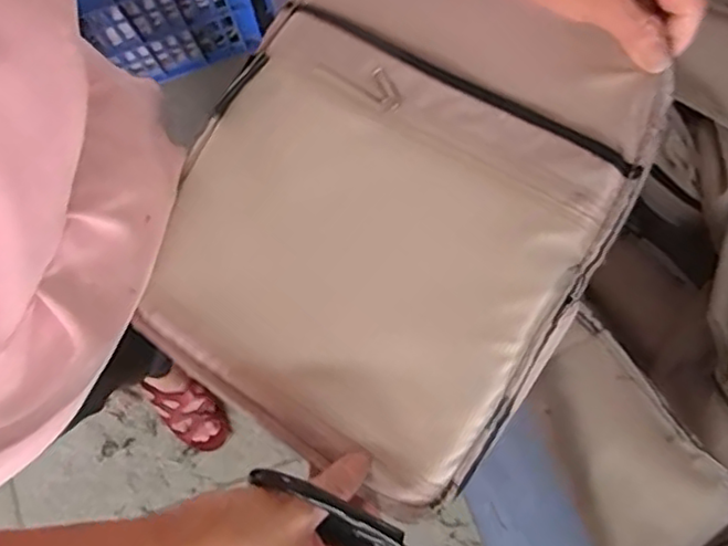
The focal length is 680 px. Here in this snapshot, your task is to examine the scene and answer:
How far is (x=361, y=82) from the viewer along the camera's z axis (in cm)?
47.7

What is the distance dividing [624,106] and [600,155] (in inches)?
1.35

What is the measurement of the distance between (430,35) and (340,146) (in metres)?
0.102

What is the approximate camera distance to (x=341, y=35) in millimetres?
481

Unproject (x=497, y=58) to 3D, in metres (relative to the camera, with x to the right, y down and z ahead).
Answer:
(0.090, -0.148, 0.462)

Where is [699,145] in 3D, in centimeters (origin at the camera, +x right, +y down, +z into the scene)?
(35.6, -13.8, 73.7)

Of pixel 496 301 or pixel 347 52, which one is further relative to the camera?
pixel 347 52

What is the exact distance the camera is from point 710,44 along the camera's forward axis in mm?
702

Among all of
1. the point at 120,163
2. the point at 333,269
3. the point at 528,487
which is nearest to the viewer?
the point at 120,163

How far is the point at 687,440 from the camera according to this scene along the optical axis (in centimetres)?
55.1

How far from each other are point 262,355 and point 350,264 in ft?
0.286

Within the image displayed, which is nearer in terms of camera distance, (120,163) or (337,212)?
(120,163)

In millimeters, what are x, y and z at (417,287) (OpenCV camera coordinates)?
(34, 8, 446)

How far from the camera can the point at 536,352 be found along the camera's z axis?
1.400ft

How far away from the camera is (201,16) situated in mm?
1185

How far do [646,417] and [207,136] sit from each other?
40.9 centimetres

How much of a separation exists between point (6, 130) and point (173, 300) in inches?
9.22

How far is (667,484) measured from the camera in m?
0.539

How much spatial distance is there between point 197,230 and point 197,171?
0.142 feet

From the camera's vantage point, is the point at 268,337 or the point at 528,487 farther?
the point at 528,487

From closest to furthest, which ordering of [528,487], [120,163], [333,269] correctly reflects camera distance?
[120,163]
[333,269]
[528,487]

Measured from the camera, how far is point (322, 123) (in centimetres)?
48.1

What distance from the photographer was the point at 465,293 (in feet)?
1.424
